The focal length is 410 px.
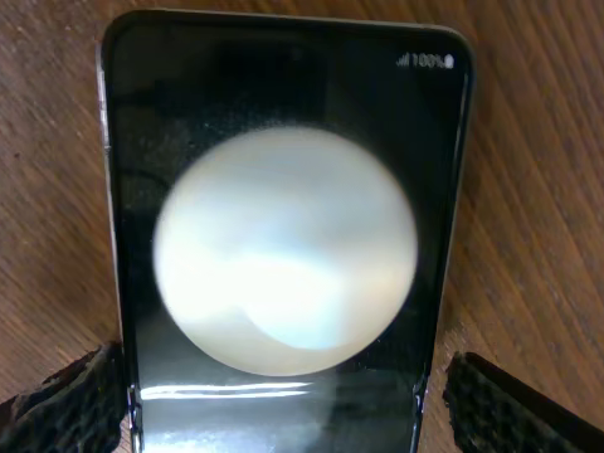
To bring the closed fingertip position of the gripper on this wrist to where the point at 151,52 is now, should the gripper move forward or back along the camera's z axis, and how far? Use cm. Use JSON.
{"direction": "back", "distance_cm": 1.7}

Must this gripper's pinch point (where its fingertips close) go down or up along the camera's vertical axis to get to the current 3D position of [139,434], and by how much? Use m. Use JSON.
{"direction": "down", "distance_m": 0.018}

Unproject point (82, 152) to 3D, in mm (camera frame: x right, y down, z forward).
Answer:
(-47, -16, 87)

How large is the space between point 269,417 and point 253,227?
51 millimetres

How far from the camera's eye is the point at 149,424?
0.326ft

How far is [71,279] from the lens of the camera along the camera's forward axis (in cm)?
9.4

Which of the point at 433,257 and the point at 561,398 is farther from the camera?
the point at 561,398

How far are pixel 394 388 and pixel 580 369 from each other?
60 millimetres

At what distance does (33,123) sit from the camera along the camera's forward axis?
0.08 metres

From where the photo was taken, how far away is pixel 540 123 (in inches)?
3.89

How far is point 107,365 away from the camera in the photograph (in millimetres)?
85

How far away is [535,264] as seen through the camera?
0.11 m

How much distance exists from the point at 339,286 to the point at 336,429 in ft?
0.15

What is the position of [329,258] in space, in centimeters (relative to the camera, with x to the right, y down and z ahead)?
(0.6, 0.7, 8.5)

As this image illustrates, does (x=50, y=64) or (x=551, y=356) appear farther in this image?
(x=551, y=356)

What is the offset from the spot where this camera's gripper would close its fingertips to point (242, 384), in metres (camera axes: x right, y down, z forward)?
(-0.012, 0.004, 0.002)

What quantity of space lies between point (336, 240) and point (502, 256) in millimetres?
50

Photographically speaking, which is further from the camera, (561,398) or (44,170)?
(561,398)

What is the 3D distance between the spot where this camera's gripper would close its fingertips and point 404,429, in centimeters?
4.0

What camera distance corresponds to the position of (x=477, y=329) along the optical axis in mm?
111

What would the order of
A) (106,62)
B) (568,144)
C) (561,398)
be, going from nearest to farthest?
(106,62), (568,144), (561,398)

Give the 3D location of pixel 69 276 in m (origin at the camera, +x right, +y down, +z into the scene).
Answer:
(-0.054, 0.012, 0.093)

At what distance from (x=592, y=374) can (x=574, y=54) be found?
0.09m

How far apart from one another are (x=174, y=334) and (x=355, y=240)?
46mm

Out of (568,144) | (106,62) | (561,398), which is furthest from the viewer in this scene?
(561,398)

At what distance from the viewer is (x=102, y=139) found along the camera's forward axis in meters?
0.09

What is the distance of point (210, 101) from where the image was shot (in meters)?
0.08
